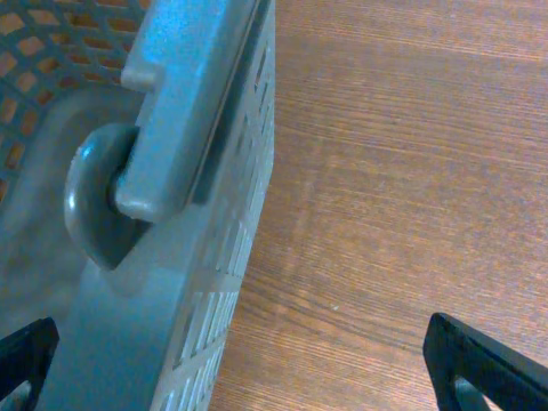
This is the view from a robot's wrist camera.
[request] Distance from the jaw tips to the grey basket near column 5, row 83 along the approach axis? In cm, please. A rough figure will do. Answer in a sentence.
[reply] Moving straight along its axis, the tool tip reaches the level of the grey basket near column 5, row 83 after 26cm.
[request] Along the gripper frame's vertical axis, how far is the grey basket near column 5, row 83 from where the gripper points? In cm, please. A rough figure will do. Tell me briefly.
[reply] It's 3cm up.
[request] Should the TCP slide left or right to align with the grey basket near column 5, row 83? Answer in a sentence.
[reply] Horizontally, the grey basket near column 5, row 83 is offset from the gripper to the left.
